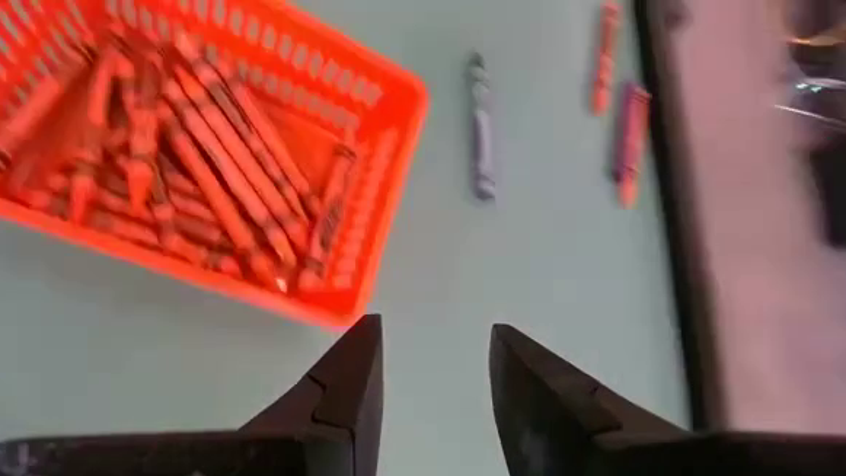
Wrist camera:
the orange crayon at (605, 56) left/right of gripper ... right
the blue-grey crayon at (479, 124) left/right of gripper ... right
gripper advance needed to reach the blue-grey crayon at (479, 124) (inches) ... 8
approach-axis distance from fingertips to the orange crayon at (605, 56) (inches) ... 12
